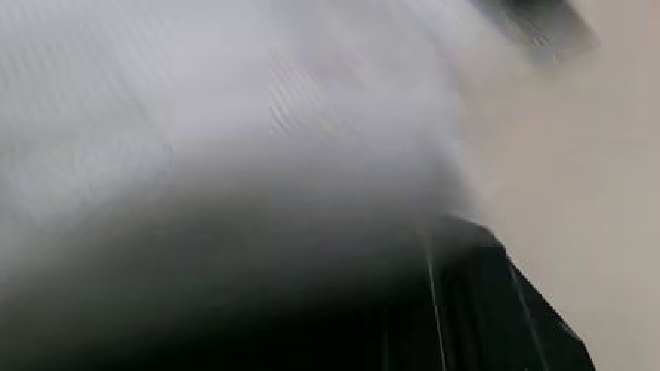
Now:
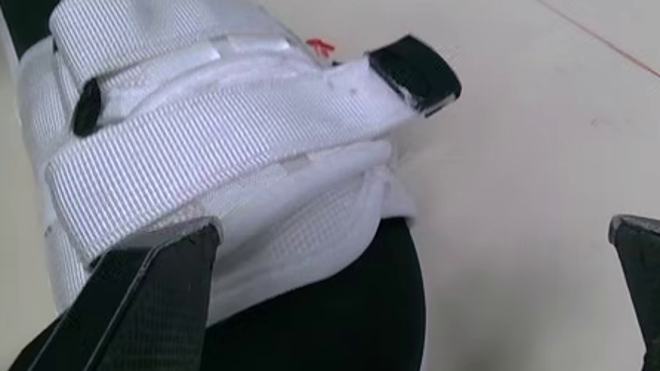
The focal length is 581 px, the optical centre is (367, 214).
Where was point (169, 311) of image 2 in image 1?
on the gripper
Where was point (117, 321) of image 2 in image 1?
on the gripper
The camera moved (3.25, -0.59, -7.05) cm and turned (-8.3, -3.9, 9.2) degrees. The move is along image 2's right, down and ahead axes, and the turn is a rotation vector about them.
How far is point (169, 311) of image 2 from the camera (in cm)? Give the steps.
Match in image 1: it moves with the camera, so can't triangulate
Depth by eye ≈ 7.8 cm
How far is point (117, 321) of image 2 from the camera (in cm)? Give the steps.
Match in image 1: it moves with the camera, so can't triangulate
Depth by eye ≈ 6.5 cm
